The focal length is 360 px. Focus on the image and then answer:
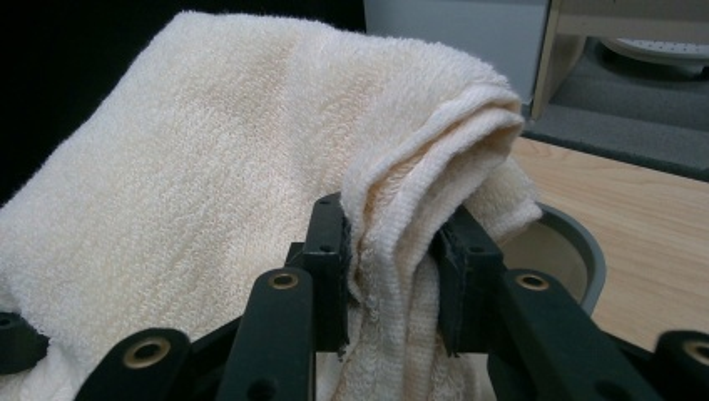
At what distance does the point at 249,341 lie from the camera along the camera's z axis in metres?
0.055

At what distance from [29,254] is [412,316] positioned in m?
0.106

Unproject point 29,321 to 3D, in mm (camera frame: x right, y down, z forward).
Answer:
(-92, 35, 103)

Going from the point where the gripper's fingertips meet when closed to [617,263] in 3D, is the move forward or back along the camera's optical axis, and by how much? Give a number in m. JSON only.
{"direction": "forward", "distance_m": 0.150}

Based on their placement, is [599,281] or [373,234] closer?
[373,234]

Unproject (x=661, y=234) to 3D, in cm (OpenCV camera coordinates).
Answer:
(23.3, 2.6, 27.4)

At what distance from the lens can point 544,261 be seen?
0.210 meters

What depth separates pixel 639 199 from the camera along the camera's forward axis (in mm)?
301

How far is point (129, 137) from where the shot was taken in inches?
4.15

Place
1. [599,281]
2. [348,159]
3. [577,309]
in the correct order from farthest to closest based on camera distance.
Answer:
[599,281] > [348,159] > [577,309]

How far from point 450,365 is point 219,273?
6.2cm

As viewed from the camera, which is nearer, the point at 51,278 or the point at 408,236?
the point at 408,236

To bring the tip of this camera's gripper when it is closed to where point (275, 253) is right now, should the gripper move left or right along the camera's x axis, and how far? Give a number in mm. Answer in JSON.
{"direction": "left", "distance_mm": 30}

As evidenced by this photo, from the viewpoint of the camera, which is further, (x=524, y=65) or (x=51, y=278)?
(x=524, y=65)

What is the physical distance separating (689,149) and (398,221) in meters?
1.439

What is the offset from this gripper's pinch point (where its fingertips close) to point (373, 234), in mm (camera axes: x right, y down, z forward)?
(-5, 1, -36)

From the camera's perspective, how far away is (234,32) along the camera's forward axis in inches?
4.40

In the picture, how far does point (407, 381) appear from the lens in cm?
8.3

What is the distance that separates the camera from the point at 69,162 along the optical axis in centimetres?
10.8

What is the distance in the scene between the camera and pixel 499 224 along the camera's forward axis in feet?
0.302

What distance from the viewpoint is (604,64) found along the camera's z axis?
149.6cm

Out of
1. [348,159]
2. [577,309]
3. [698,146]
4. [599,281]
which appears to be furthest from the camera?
[698,146]

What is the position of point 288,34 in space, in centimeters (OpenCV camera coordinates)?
(-1.9, -4.8, 10.5)

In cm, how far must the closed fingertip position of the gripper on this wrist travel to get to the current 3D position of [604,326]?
20.9

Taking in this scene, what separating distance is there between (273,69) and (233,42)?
0.057 ft

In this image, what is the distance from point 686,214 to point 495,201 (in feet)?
0.964

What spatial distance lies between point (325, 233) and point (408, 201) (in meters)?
0.019
